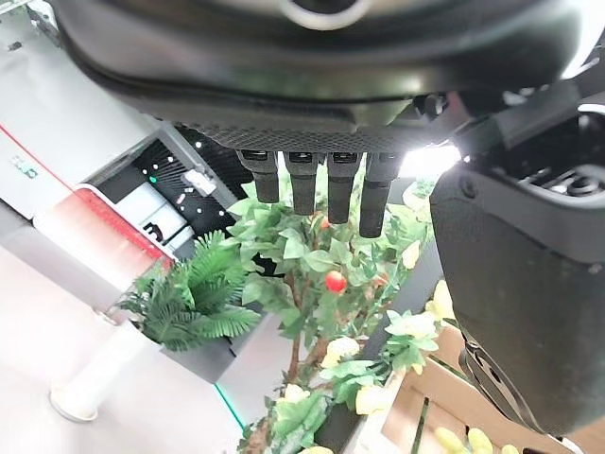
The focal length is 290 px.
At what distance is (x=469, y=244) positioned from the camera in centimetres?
7.7

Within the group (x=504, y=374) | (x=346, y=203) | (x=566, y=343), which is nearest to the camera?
(x=566, y=343)

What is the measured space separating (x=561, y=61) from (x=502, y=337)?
0.226 feet

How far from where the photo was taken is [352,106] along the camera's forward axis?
0.052 metres

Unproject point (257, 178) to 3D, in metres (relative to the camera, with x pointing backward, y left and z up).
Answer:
(-0.153, 0.032, 0.031)

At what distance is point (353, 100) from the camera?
51 mm

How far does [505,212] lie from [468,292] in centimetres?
3.5

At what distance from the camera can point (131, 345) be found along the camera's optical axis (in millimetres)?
1276

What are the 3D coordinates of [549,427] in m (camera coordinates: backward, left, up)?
(-0.091, -0.074, -0.060)

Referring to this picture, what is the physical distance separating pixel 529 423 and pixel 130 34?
15.1 cm

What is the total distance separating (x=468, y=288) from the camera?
0.284ft

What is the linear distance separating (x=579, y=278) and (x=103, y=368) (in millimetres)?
1661

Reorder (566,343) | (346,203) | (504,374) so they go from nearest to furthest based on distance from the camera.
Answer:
1. (566,343)
2. (504,374)
3. (346,203)

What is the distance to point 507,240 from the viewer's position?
6.4cm

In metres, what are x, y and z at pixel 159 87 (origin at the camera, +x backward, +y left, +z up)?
(-0.051, 0.028, 0.026)

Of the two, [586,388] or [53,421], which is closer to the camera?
[586,388]

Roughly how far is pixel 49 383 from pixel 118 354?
40.1cm

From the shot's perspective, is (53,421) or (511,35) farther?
(53,421)

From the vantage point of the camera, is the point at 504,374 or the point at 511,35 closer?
the point at 511,35

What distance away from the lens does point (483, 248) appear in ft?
0.236

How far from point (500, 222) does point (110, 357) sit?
5.322 ft

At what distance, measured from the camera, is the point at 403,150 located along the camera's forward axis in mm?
71

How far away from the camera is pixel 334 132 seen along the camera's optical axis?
0.062 metres
